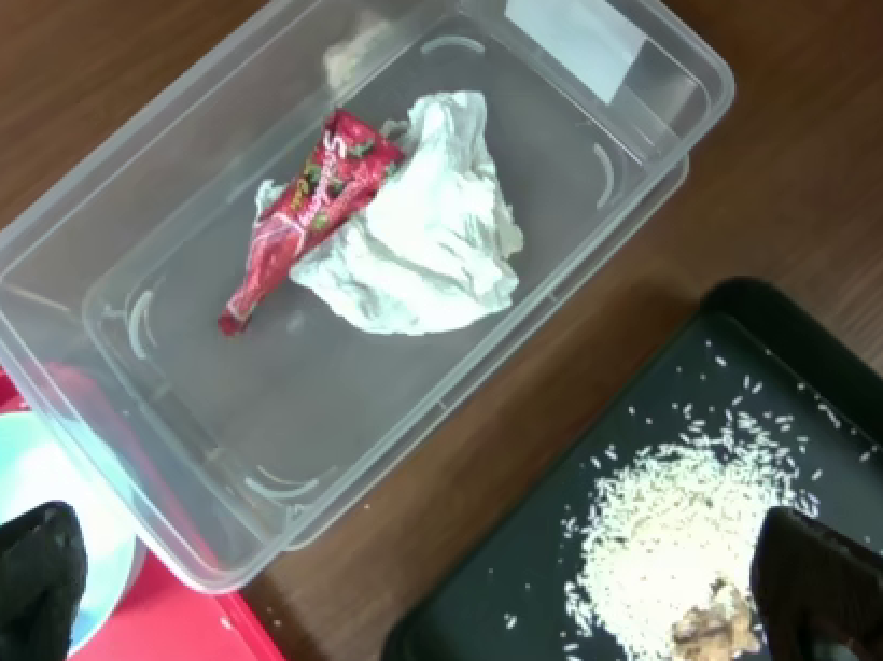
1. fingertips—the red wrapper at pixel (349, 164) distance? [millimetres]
304 millimetres.
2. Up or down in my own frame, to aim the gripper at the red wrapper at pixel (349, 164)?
Down.
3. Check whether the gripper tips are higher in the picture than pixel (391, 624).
Yes.
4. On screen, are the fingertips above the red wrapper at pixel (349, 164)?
No.
